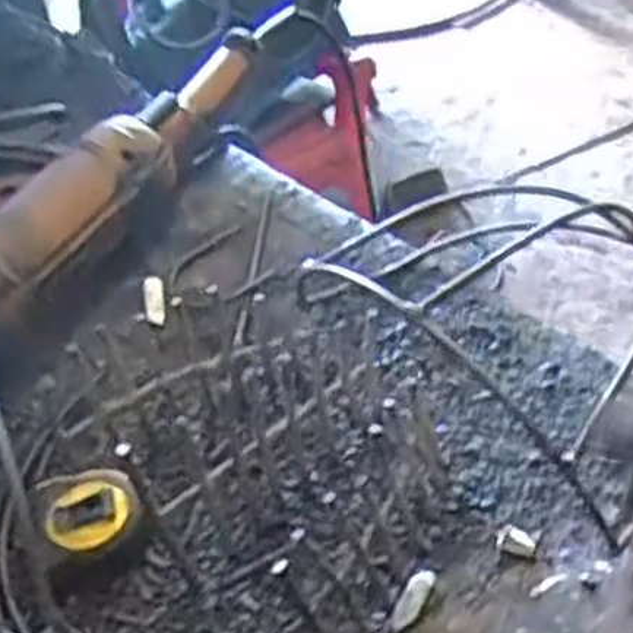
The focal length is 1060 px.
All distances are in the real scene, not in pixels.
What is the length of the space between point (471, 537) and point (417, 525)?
0.096 ft

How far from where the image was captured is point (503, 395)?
1.944 feet

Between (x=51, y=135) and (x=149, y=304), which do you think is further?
(x=51, y=135)

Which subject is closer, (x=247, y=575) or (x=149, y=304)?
(x=247, y=575)

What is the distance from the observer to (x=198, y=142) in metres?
0.767

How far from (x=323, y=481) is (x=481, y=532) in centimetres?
8.9

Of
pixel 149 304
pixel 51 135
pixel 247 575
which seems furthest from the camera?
pixel 51 135

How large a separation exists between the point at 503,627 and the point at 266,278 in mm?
289

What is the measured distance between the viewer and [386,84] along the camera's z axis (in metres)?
2.476

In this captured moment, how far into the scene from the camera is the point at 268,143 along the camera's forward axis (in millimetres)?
2128

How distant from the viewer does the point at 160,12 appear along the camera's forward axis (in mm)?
1764

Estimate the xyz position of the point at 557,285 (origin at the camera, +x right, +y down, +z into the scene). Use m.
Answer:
(0.440, -0.054, 1.916)

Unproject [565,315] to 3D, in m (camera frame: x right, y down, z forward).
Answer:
(0.462, -0.001, 1.944)

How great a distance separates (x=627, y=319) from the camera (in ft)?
6.173

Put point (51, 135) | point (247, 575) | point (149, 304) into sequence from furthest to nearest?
point (51, 135) → point (149, 304) → point (247, 575)

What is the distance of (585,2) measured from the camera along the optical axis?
2.675 m

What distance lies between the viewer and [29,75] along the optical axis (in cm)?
84.0

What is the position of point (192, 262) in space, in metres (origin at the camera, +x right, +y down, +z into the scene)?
(-0.080, -0.034, 0.706)

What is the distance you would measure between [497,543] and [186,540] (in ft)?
0.535

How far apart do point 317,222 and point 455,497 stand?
244mm

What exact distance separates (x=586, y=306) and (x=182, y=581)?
58.68 inches

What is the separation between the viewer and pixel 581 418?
0.570 m
